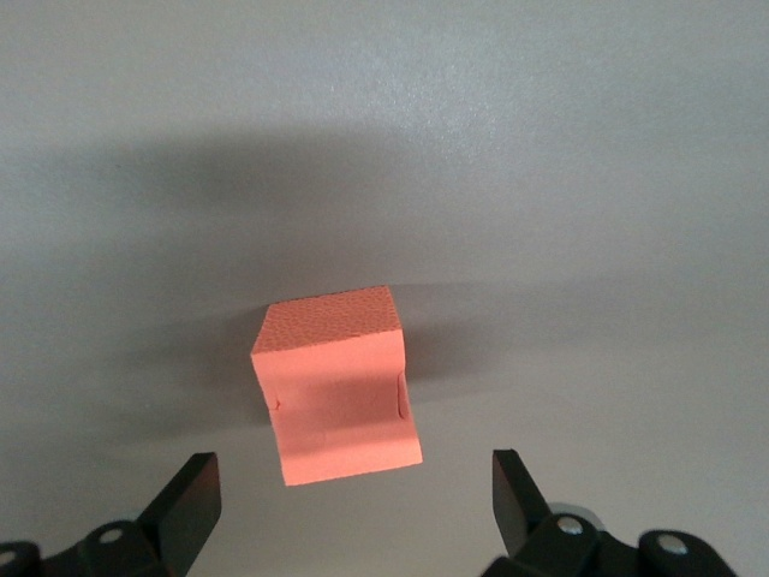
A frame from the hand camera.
* **gripper opening for the orange block (m):** 0.06
* **the orange block long side (m):** 0.08
